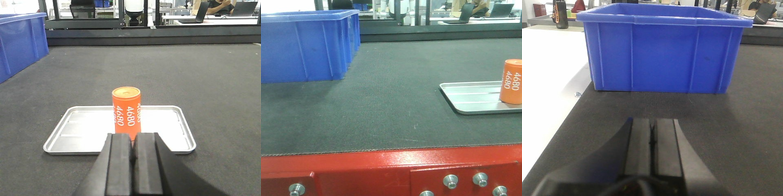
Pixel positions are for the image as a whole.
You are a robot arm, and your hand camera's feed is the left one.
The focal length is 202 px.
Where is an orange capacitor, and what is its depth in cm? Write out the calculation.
Location: (125, 109)
Opposite edges: (114, 114), (140, 114)
Apparent span = 140 − 114 = 26 px
True span ≈ 4.0 cm
Distance from the camera = focal length × true span ÷ apparent span = 202 × 4.0 ÷ 26 = 31.1 cm
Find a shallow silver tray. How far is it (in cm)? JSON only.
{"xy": [81, 135], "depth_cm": 35.5}
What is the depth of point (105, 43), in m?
1.033
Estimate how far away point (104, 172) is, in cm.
8.3
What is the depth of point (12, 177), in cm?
27.6
